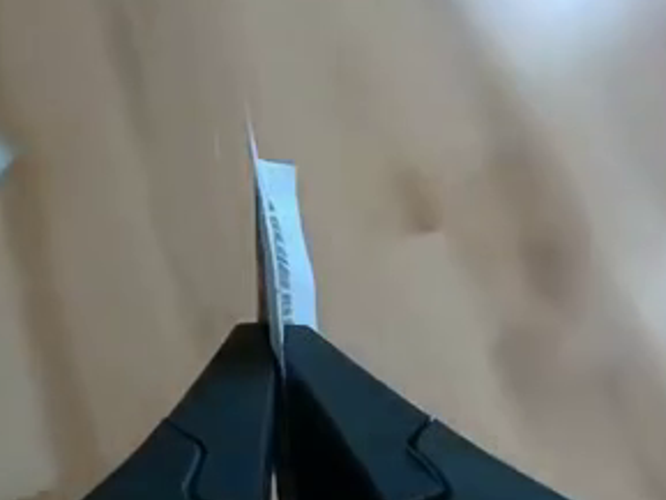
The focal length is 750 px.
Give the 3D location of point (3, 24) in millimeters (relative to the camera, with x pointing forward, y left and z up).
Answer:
(215, 100, 69)

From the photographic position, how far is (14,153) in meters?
0.202

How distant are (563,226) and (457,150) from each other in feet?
0.143

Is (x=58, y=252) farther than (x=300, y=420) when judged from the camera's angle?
Yes

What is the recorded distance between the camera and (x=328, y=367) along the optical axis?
3.58 inches

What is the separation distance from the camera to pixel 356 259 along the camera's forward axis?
23.2cm

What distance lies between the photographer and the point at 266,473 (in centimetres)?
6.6

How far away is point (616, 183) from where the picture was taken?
281 millimetres

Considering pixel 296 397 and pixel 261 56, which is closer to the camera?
pixel 296 397

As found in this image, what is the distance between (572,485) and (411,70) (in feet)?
0.464

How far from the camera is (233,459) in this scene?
0.067 meters

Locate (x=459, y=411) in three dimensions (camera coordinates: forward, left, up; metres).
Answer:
(0.227, -0.036, -0.047)

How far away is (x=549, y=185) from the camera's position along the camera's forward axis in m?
0.270

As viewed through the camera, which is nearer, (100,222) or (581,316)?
(100,222)

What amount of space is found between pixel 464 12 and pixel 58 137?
6.18 inches

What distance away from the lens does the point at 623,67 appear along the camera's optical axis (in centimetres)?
30.4

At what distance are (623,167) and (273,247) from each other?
205mm
